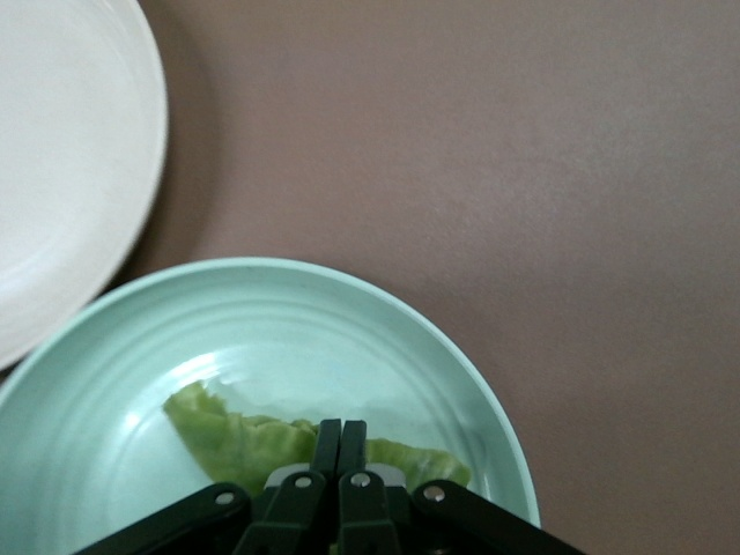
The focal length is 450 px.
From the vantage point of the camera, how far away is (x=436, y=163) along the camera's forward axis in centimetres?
18.8

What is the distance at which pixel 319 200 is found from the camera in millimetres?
186

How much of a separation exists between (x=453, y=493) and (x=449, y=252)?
99 mm

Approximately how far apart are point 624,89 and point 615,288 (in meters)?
0.09

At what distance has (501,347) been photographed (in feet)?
0.59

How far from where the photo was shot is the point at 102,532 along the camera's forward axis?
0.532 ft

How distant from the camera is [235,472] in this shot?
0.505 feet

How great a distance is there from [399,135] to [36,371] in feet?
0.52

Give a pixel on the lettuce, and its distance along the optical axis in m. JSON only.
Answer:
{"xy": [232, 434], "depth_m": 0.157}

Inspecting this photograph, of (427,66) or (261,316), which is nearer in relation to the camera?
(261,316)

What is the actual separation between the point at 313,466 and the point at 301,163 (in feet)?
0.39

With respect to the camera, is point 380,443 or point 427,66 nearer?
point 380,443

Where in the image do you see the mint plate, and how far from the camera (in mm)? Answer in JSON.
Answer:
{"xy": [348, 335], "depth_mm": 170}

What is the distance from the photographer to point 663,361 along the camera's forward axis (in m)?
0.18

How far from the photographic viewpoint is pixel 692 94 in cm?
19.3

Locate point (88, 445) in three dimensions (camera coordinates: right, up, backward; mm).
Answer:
(-105, -61, -163)

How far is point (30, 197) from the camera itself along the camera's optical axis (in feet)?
0.58

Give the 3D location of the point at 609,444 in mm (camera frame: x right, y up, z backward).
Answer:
(94, -65, -176)
